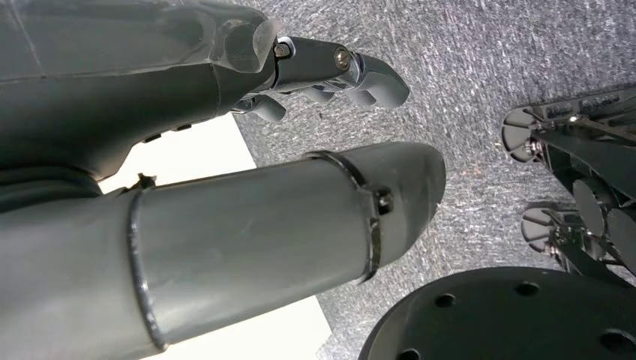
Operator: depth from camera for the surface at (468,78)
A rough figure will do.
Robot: 54 cm
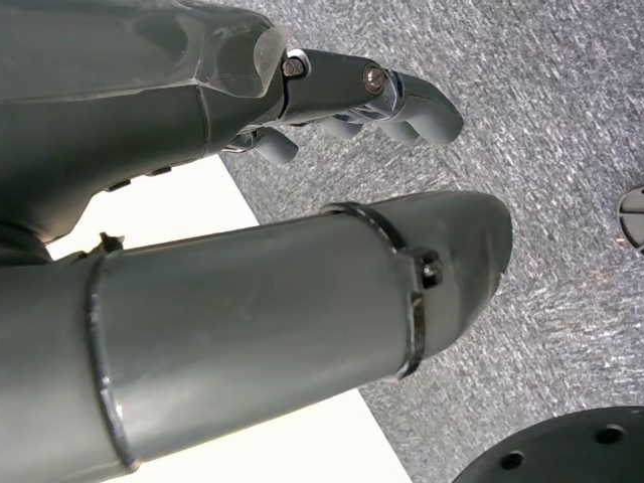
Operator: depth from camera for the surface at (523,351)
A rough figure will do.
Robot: 71 cm
